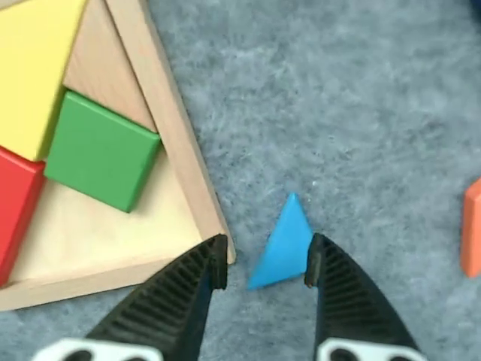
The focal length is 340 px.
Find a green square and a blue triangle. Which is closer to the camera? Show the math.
Green square: pixel (102, 154), depth ≈ 12.4 cm
Blue triangle: pixel (282, 262), depth ≈ 14.4 cm
Depths: 12.4 < 14.4
Closer: green square
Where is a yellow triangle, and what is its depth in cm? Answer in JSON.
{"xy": [37, 28], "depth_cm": 11.0}
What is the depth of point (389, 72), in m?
0.12
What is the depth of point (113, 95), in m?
0.12
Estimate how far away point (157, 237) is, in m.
0.14
